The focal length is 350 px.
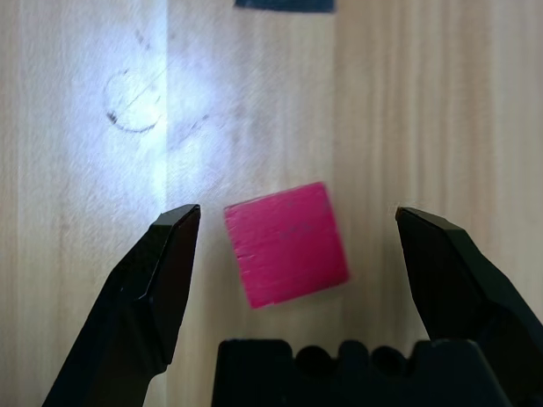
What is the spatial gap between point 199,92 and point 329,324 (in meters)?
0.127

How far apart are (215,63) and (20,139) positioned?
97mm

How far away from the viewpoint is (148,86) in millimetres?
164

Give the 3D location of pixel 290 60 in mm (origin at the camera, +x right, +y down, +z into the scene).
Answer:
(9, -70, 168)

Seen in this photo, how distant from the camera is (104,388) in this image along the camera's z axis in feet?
0.213

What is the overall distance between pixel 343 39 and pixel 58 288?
0.179m

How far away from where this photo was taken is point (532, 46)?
0.174 meters

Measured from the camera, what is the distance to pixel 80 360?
0.213 ft

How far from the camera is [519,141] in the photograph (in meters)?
0.173

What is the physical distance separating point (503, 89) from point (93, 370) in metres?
0.206

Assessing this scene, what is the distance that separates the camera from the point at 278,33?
16.8cm

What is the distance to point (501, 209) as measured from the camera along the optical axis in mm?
172

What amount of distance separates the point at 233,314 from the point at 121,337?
94mm

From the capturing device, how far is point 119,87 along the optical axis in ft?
0.533

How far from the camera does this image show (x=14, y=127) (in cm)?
15.7

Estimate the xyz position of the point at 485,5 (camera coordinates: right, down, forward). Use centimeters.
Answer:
(10.8, -10.0, 17.4)

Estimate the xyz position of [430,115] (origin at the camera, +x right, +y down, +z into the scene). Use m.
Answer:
(0.079, -0.044, 0.172)

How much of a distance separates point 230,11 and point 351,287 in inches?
5.73
